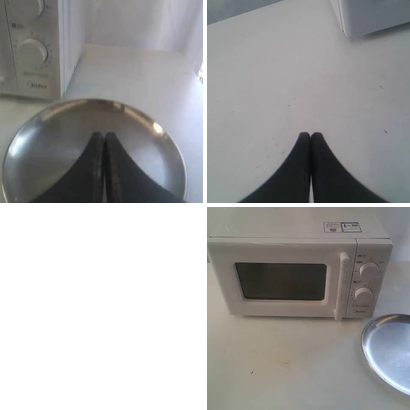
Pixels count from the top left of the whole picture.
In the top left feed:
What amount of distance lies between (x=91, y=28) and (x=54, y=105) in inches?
17.41

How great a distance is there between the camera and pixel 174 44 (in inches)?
29.39

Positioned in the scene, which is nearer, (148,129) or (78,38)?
(148,129)

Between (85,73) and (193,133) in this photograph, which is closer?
(193,133)

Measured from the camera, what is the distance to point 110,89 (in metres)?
0.50

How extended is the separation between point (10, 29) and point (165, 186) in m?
0.33

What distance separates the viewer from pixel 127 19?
0.71 meters

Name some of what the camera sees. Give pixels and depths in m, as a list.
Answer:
- tray (43,135): 0.344 m

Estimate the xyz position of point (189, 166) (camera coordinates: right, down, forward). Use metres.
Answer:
(0.138, 0.103, 0.336)

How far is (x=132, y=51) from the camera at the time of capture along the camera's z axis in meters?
0.74

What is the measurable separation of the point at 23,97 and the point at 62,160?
0.19 meters

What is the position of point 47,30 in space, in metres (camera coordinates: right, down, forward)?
(-0.086, -0.113, 0.329)

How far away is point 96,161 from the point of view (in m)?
0.09

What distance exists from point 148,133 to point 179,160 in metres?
0.07

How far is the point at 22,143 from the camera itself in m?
0.32

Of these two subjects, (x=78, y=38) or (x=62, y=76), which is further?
(x=78, y=38)

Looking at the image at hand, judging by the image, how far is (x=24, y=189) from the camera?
0.865 ft

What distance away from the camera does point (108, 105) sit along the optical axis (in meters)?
0.42
